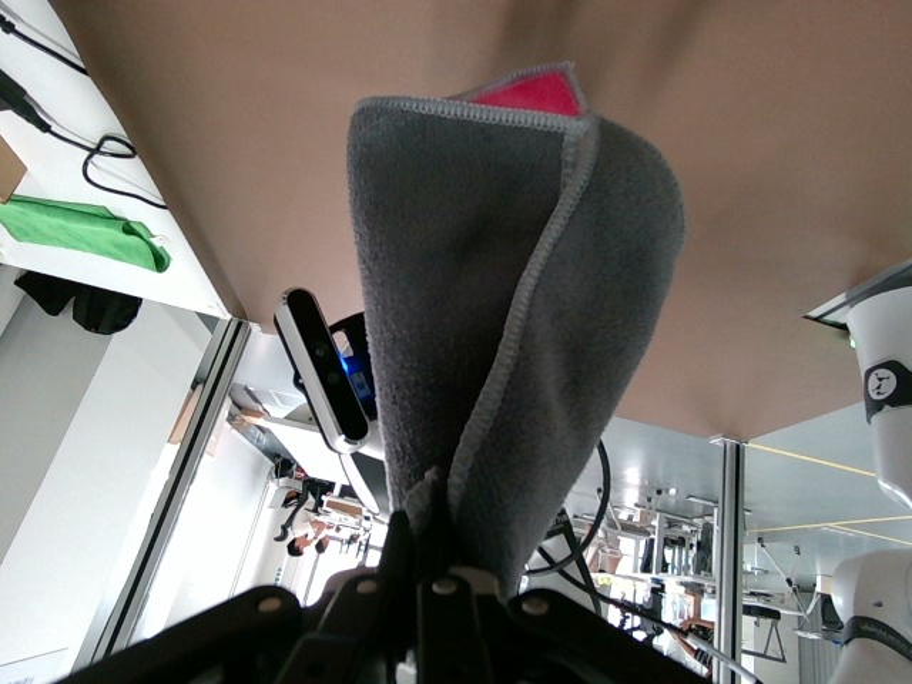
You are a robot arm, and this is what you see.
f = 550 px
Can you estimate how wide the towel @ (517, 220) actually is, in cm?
Probably around 9.6 centimeters.
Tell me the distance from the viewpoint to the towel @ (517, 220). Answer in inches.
Close to 7.3 inches.
